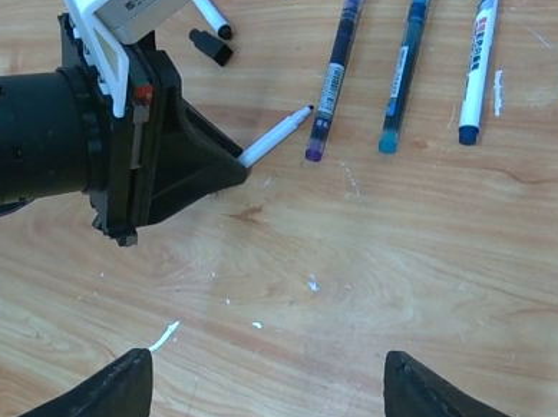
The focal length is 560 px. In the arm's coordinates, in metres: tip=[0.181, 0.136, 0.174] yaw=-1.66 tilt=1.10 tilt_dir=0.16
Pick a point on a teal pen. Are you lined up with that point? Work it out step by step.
Teal pen: pixel (395, 111)
Spot straight below the gripper: (393, 376)
Offset right in the picture ≈ 0.009 m
Offset up in the picture ≈ 0.146 m
Picture right, in the arm's axes = (cos(yaw), sin(yaw)) = (cos(-1.66), sin(-1.66)) = (-0.089, -0.996)
Picture up, in the arm's axes = (-sin(yaw), cos(yaw)) = (0.996, -0.089)
Move = offset right × picture right + offset up × picture up = 0.009 × (-0.089, -0.996) + 0.146 × (0.996, -0.089) = (0.145, -0.022) m
Target = tip + move = (0.181, 0.136) + (0.145, -0.022) = (0.326, 0.114) m
Length of the move = √(0.145² + (-0.022)²) = 0.147 m
Lined up (within 0.02 m)? 0.147 ≥ 0.02, so no
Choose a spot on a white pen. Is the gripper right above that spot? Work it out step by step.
White pen: pixel (286, 128)
Spot straight below the gripper: (393, 376)
Offset right in the picture ≈ -0.061 m
Offset up in the picture ≈ 0.153 m
Picture right, in the arm's axes = (cos(yaw), sin(yaw)) = (cos(-1.66), sin(-1.66)) = (-0.089, -0.996)
Picture up, in the arm's axes = (-sin(yaw), cos(yaw)) = (0.996, -0.089)
Move = offset right × picture right + offset up × picture up = -0.061 × (-0.089, -0.996) + 0.153 × (0.996, -0.089) = (0.158, 0.047) m
Target = tip + move = (0.181, 0.136) + (0.158, 0.047) = (0.339, 0.183) m
Length of the move = √(0.158² + 0.047²) = 0.165 m
Lined up (within 0.02 m)? 0.165 ≥ 0.02, so no
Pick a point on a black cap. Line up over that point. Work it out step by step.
Black cap: pixel (215, 49)
Spot straight below the gripper: (393, 376)
Offset right in the picture ≈ -0.109 m
Offset up in the picture ≈ 0.215 m
Picture right, in the arm's axes = (cos(yaw), sin(yaw)) = (cos(-1.66), sin(-1.66)) = (-0.089, -0.996)
Picture up, in the arm's axes = (-sin(yaw), cos(yaw)) = (0.996, -0.089)
Move = offset right × picture right + offset up × picture up = -0.109 × (-0.089, -0.996) + 0.215 × (0.996, -0.089) = (0.224, 0.089) m
Target = tip + move = (0.181, 0.136) + (0.224, 0.089) = (0.405, 0.225) m
Length of the move = √(0.224² + 0.089²) = 0.241 m
Lined up before the move (within 0.02 m)? 0.241 ≥ 0.02, so no
